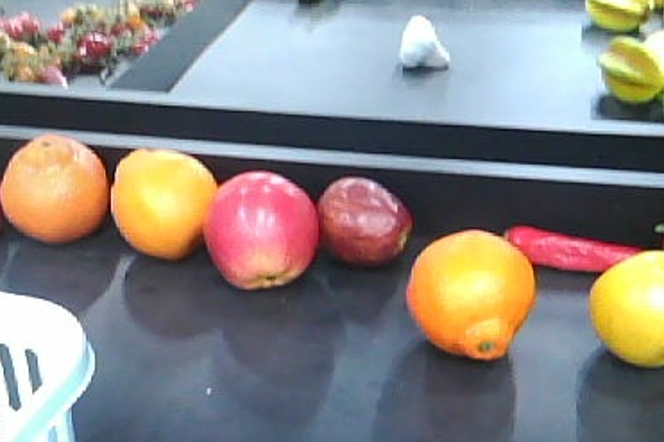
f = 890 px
If the orange fruit seen at (x=469, y=294) were knocked directly away from the dark apple, would it slide toward the left or right edge of the picture?
=> right
After a 90-degree clockwise rotation of the image, is the orange fruit seen at (x=469, y=294) positioned above or below the dark apple?
=> below
